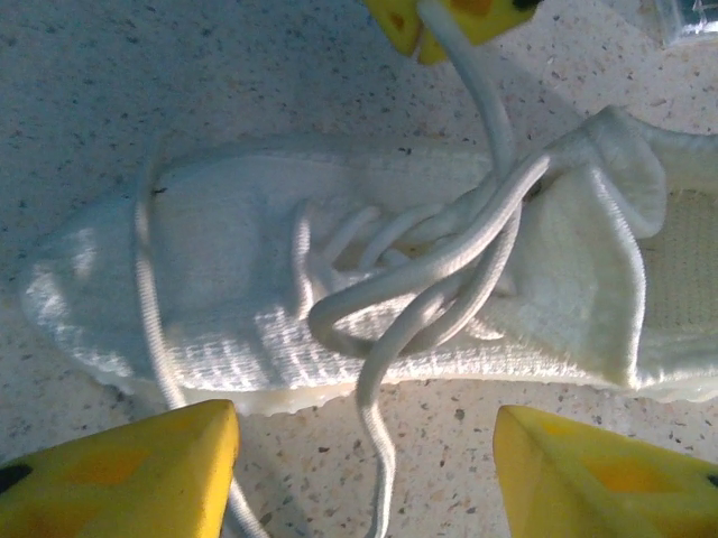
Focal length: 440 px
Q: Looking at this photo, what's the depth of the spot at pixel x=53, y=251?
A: 5.3 in
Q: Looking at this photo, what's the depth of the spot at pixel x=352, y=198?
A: 5.0 in
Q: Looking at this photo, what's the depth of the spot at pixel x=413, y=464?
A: 5.8 in
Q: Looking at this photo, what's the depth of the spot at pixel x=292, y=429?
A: 6.0 in
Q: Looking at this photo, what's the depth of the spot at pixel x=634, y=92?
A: 6.7 in
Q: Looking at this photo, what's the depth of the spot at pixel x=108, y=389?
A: 6.2 in
